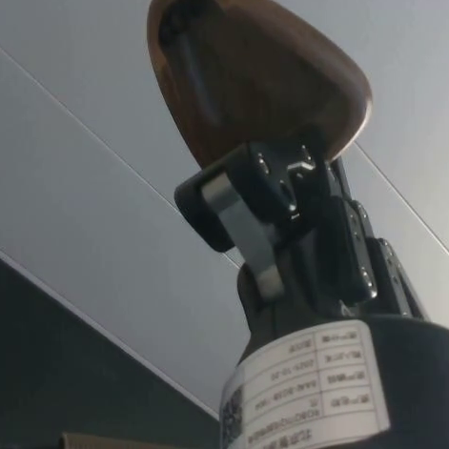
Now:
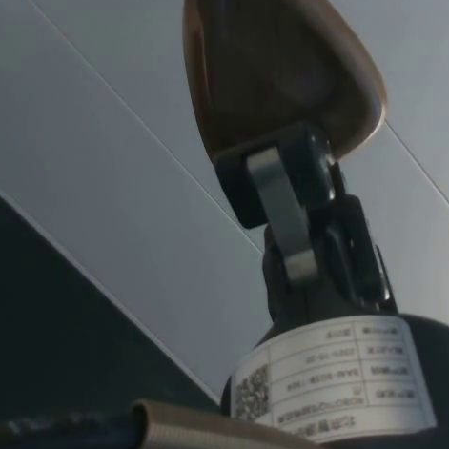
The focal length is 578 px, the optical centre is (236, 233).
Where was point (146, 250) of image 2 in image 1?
[66, 252]
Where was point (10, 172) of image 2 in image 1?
out of view
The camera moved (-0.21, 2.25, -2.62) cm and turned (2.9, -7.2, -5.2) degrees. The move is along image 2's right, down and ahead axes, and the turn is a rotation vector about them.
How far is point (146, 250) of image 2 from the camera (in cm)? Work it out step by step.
In image 1: (66, 252)
Lens distortion: small
With the camera's turn undone = (66, 252) rotated by (-2.9, 7.2, 5.2) degrees = (140, 269)
Disparity in y = 269 - 250 = 19 px
Pixels from centre = 269 - 233 = 36 px
Depth = (focal length * move down - pixels from centre * move ahead) / disparity = (578 * 2.25 - 36 * (-2.62)) / 19 = (1300.5 - (-94.32)) / 19 = 1394.82 / 19 = 73.4 cm
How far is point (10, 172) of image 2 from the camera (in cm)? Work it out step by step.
In image 1: out of view, so can't triangulate
Depth by eye ~ 67.8 cm
